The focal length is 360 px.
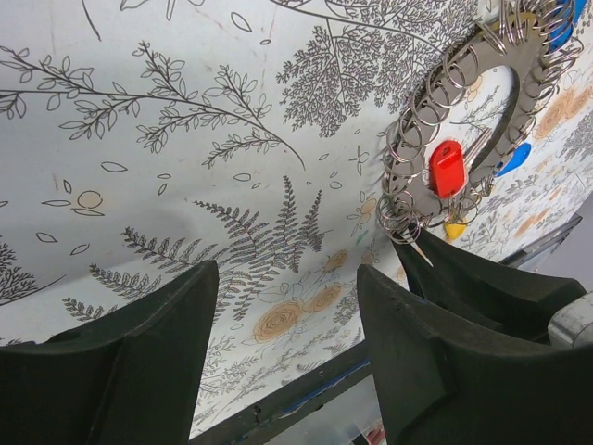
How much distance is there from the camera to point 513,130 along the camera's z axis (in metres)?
0.265

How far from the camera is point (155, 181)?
0.433ft

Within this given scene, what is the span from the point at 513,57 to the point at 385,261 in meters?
0.161

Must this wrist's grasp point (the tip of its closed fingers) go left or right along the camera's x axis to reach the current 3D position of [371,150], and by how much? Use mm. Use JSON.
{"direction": "right", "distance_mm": 45}

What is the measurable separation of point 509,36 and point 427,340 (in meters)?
0.197

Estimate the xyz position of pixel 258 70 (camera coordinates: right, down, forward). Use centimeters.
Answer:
(-1.1, -5.5, 12.9)

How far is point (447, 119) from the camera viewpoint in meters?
0.218

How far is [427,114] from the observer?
0.661 ft

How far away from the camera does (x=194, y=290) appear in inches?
4.53

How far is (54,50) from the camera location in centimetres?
9.3

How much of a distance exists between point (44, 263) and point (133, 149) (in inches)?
2.05

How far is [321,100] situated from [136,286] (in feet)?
0.368

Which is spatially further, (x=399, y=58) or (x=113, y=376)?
(x=399, y=58)

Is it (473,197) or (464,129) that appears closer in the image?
(464,129)

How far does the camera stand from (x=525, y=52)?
209 millimetres

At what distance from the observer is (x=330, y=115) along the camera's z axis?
0.529ft

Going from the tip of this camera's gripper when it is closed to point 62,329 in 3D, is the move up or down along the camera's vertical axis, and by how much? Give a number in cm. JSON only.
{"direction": "down", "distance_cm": 2.5}

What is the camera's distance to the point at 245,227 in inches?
6.85

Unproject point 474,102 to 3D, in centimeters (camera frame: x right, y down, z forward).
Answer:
(11.5, -7.6, 22.3)

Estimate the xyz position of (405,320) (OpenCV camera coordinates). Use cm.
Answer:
(2.8, 2.3, 8.7)

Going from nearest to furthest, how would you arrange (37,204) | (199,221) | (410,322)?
1. (410,322)
2. (37,204)
3. (199,221)

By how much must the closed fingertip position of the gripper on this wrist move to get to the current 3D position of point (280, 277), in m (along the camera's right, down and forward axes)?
(-0.004, 0.013, 0.069)

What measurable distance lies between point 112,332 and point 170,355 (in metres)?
0.021

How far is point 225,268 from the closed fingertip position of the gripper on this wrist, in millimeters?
47

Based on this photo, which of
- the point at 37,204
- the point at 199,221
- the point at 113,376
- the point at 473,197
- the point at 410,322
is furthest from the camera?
the point at 473,197

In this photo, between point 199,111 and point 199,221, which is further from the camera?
point 199,221

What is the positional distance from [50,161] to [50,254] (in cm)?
3.6
